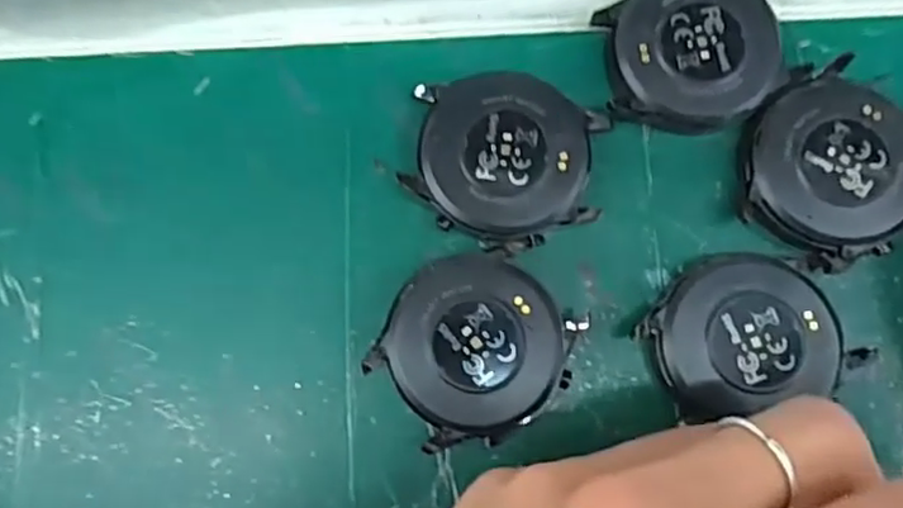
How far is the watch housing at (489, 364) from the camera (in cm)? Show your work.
Edge pixels: (549, 293), (423, 449)
True size ~ 5.2 cm
Size in pixels = sqrt((549 - 423)**2 + (449 - 293)**2) = 201 px
Focal length ~ 760 px
Distance from the camera = focal length * true size / size in pixels = 760 * 5.2 / 201 = 19.7 cm
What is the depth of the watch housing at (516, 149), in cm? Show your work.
Edge pixels: (397, 176), (589, 176)
True size ~ 5.2 cm
Size in pixels = 589 - 397 = 192 px
Distance from the camera = focal length * true size / size in pixels = 760 * 5.2 / 192 = 20.6 cm
